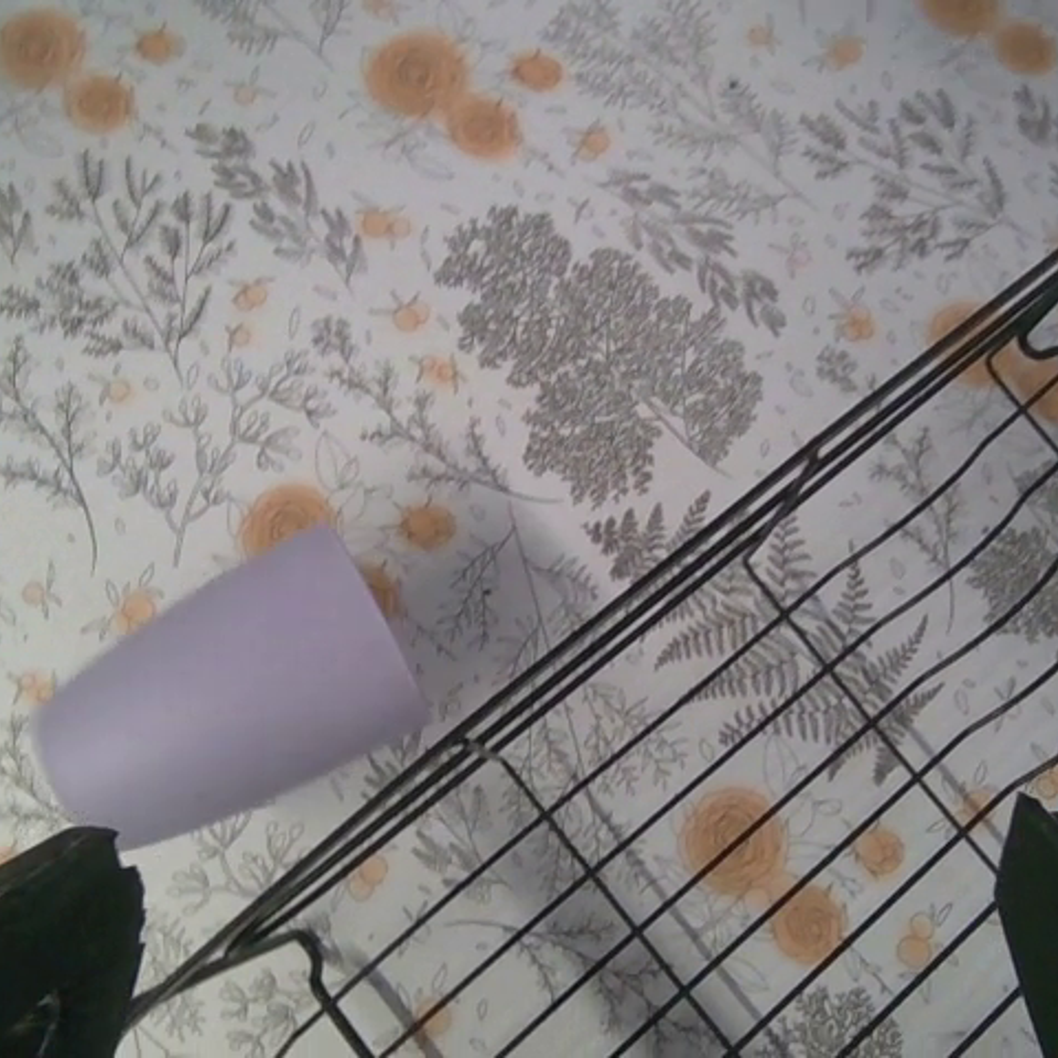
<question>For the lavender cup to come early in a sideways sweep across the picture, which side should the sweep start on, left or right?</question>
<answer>left</answer>
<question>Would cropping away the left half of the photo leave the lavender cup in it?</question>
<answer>no</answer>
